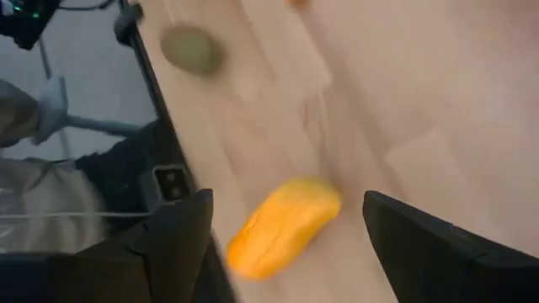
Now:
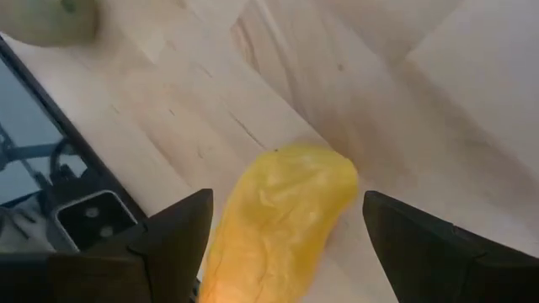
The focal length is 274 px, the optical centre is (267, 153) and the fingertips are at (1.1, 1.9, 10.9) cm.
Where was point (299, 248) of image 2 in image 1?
[300, 229]
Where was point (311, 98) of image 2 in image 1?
[330, 158]
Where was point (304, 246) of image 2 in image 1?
[304, 229]
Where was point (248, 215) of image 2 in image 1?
[279, 204]
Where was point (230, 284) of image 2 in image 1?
[256, 237]
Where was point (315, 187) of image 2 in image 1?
[319, 201]
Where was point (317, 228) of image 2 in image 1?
[313, 222]
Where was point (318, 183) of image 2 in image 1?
[321, 200]
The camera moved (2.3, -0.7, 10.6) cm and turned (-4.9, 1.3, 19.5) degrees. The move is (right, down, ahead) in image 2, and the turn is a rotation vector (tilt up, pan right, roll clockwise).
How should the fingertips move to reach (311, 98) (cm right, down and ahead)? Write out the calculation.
Match in image 1: (330, 158)
Lens distortion: small, but there's too little parallax to triangulate reliably
Estimated depth ≈ 14.2 cm
Right of the camera = (x - centre x) × depth / focal length = (311 - 267) × 14.2 / 274 = 2.3 cm
Down from the camera = (y - centre y) × depth / focal length = (98 - 153) × 14.2 / 274 = -2.9 cm
From the fingertips = (right, down, depth) - fingertips = (2.3, -2.9, 14.2) - (1.1, 1.9, 10.9) = (1.2, -4.8, 3.3) cm
Between the fingers? no
